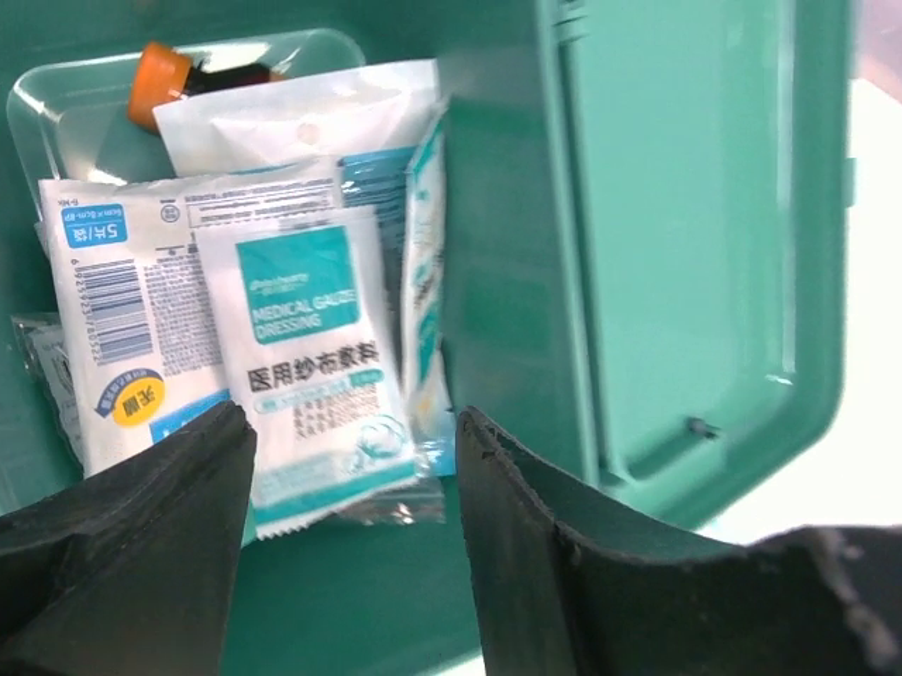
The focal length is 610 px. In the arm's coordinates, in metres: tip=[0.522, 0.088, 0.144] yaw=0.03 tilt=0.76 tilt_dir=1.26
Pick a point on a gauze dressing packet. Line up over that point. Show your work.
Gauze dressing packet: at (293, 278)
Spot straight below the gripper: (310, 370)
Offset right in the image ≈ -0.005 m
Offset up in the image ≈ 0.029 m
Image right, in the arm's axes = (cos(yaw), sin(yaw)) = (cos(0.03), sin(0.03)) = (1.000, 0.030)
Image up, in the arm's axes = (-sin(yaw), cos(yaw)) = (-0.030, 1.000)
Move = offset right · image right + offset up · image up = -0.005 · (1.000, 0.030) + 0.029 · (-0.030, 1.000) = (-0.006, 0.029) m
New position = tip + move = (0.522, 0.088) + (-0.006, 0.029) = (0.516, 0.117) m
Distance to move = √((-0.006)² + 0.029²) = 0.030 m
Lined up before the move (within 0.02 m)? 0.030 ≥ 0.02, so no
